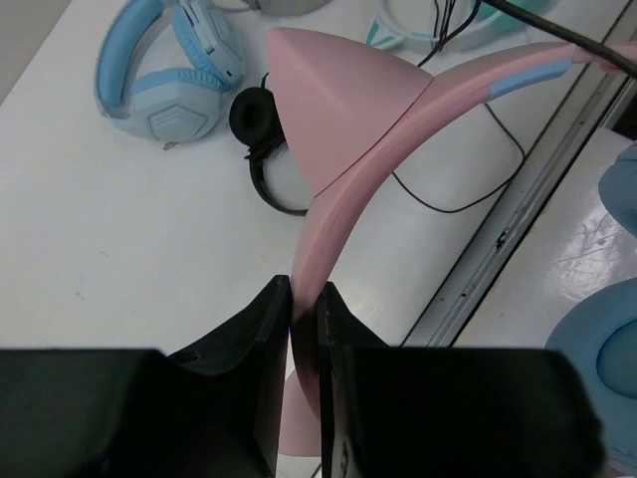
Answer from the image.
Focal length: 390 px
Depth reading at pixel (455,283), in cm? 41.4 centimetres
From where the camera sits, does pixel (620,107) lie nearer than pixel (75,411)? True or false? false
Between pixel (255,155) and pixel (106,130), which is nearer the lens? pixel (255,155)
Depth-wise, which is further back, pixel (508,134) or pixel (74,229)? pixel (74,229)
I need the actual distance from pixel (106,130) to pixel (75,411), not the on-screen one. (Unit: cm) 61.4 centimetres
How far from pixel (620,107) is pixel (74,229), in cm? 67.5 centimetres
